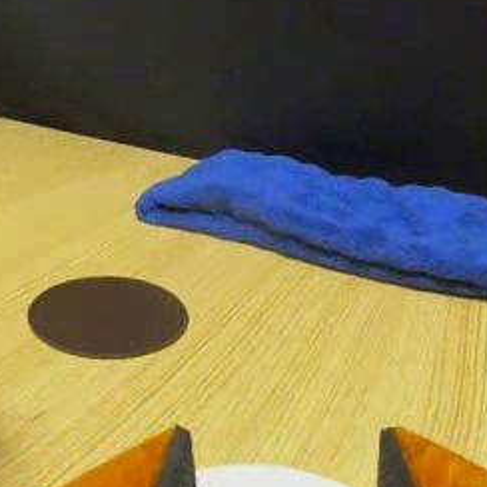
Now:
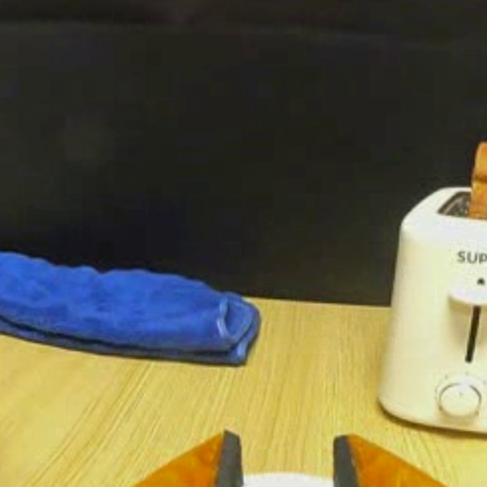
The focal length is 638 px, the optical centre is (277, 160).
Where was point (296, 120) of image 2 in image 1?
out of view
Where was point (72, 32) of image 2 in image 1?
out of view
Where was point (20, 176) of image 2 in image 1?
[307, 72]
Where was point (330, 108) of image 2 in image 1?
out of view
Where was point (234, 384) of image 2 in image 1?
out of view
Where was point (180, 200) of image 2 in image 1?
out of view
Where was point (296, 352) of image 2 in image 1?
out of view
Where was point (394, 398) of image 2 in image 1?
out of view
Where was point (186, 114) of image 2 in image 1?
out of view
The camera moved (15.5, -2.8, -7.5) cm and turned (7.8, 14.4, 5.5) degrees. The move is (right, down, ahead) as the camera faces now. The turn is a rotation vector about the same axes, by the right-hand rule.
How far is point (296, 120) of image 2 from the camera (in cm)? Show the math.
Match in image 1: out of view, so can't triangulate
Depth ≈ 58.8 cm
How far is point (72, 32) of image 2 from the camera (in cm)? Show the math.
Match in image 1: out of view, so can't triangulate
Depth ≈ 61.5 cm
